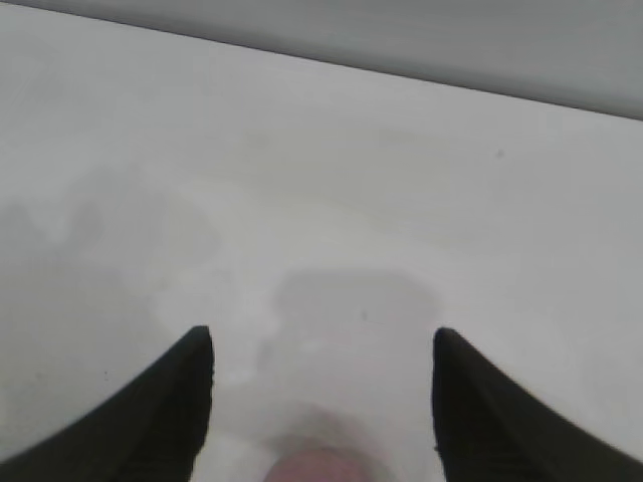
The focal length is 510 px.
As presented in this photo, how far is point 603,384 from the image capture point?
0.262 metres

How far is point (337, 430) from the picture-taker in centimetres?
25.7

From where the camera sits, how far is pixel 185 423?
100mm

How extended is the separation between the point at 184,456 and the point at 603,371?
0.236m

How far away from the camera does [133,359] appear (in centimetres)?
27.8

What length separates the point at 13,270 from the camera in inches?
11.59

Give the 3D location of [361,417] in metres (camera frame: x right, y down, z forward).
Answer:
(0.018, 0.093, 0.258)

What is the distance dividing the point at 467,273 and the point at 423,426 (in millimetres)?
82

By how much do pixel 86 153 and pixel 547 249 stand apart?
276 mm

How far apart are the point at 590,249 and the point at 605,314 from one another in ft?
0.119

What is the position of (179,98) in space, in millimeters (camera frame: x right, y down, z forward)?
(-94, -85, 335)

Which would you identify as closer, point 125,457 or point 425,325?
point 125,457

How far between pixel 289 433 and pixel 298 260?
0.089m

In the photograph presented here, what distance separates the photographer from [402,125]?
32.7 cm

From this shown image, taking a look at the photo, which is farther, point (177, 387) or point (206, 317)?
point (206, 317)

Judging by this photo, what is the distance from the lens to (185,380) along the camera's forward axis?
0.326 ft

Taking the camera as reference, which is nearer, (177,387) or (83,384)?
(177,387)

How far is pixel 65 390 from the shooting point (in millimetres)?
280

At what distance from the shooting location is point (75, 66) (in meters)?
0.350

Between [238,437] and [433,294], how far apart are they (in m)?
0.124

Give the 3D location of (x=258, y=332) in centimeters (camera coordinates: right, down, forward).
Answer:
(-3.5, 5.5, 27.3)
